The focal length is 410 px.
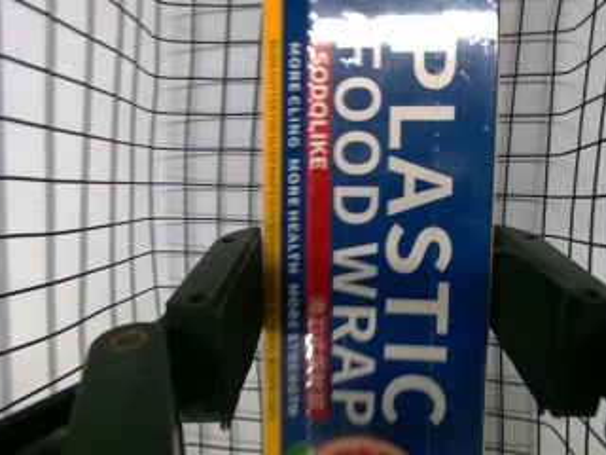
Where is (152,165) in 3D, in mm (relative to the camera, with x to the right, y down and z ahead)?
(-62, -25, 176)

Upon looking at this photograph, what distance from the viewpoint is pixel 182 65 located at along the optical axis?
0.169m

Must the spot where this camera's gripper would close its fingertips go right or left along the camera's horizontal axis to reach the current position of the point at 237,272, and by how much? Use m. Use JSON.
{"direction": "left", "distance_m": 0.031}

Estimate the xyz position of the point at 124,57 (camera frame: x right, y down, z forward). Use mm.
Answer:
(-73, -69, 175)

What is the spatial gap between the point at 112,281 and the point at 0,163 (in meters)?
0.074

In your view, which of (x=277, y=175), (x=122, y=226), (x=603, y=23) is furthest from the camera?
(x=122, y=226)

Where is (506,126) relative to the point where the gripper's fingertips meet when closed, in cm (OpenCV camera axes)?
(5.2, -4.2, 2.7)

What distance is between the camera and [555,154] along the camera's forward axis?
134 millimetres

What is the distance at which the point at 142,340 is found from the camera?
65 millimetres

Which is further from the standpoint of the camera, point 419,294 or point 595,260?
point 595,260

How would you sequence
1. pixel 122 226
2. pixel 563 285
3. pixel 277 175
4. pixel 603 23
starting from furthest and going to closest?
1. pixel 122 226
2. pixel 603 23
3. pixel 277 175
4. pixel 563 285

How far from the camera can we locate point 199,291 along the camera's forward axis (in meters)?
0.073

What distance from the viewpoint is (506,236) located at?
0.276 feet

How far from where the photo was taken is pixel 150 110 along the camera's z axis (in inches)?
6.28

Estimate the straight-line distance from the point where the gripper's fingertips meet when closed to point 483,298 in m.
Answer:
0.038

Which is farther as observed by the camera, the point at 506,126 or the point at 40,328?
the point at 40,328

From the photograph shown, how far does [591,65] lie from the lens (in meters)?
0.129

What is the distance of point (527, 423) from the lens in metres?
0.142

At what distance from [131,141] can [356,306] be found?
13.6 cm

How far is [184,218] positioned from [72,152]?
0.059 metres

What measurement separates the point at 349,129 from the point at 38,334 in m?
0.178

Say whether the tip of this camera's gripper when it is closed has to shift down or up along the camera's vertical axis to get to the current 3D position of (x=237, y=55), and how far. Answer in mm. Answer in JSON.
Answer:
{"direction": "up", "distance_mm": 73}

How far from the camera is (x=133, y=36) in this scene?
17.4cm

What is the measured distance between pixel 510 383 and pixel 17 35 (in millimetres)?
246

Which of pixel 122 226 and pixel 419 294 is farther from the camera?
pixel 122 226

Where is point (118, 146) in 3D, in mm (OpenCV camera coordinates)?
(-77, -34, 179)

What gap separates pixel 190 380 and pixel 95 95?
0.499 ft
